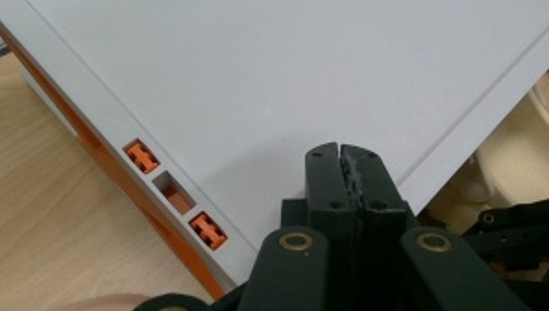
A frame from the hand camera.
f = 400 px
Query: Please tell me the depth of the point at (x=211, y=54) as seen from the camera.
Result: 125 mm
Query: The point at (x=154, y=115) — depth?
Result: 114 mm
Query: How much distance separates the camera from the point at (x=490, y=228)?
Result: 200 mm
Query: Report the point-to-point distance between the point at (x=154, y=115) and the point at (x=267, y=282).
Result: 69 mm
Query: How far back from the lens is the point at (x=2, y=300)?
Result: 244 mm
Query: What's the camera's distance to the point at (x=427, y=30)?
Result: 138 mm
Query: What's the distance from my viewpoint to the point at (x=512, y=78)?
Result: 133 mm
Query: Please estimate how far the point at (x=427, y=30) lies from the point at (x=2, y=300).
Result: 272 mm
